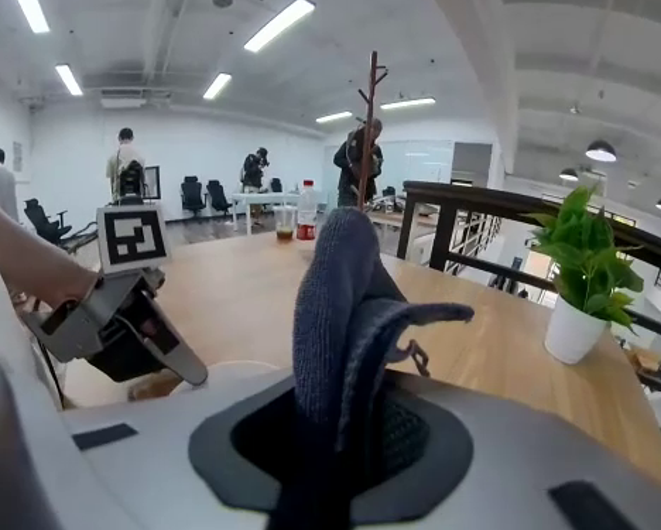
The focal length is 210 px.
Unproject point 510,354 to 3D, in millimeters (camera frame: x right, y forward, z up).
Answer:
(281, 261, -140)

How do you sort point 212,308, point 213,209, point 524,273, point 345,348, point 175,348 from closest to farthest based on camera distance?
point 345,348 < point 175,348 < point 212,308 < point 524,273 < point 213,209

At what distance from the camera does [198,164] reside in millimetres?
4327

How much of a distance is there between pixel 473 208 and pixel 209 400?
2.460 feet

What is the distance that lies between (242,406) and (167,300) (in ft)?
1.275

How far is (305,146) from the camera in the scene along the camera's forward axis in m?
5.652

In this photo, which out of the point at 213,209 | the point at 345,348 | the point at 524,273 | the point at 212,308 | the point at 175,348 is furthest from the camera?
the point at 213,209

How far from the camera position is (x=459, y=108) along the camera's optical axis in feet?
11.483

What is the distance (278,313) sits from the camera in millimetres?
348

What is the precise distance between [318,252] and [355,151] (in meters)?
1.133

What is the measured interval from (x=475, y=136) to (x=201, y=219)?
6.444 metres

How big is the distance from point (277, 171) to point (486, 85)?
5186 millimetres

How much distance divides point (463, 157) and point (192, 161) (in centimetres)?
612.9

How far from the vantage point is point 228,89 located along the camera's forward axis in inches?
149.42

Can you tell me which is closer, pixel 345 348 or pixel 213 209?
pixel 345 348

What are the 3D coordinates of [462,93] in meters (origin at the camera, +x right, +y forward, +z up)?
(2.764, 3.318, 3.587)

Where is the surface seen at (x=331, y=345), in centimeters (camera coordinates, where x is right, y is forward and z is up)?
(0.0, 7.4, -2.9)

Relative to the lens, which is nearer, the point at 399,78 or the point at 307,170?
the point at 399,78

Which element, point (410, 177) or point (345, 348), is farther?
point (410, 177)

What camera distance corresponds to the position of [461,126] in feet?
11.983

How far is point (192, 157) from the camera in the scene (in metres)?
4.184

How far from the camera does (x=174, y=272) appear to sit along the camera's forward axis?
45.1cm

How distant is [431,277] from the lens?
0.536 meters
